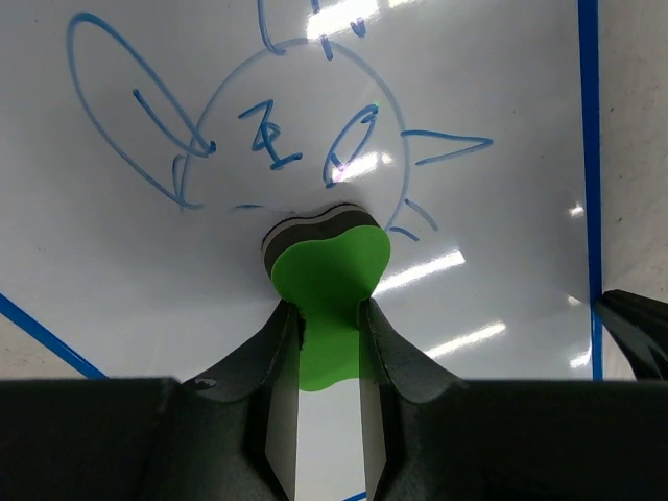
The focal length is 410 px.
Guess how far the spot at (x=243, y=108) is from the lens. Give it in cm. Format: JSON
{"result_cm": 11.9}

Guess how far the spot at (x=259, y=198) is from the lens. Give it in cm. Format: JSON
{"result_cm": 13.6}

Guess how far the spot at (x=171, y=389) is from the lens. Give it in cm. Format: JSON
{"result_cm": 4.0}

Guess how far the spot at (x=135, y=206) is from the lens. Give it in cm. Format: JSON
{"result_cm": 13.0}

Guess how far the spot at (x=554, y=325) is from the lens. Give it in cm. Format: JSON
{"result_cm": 20.0}

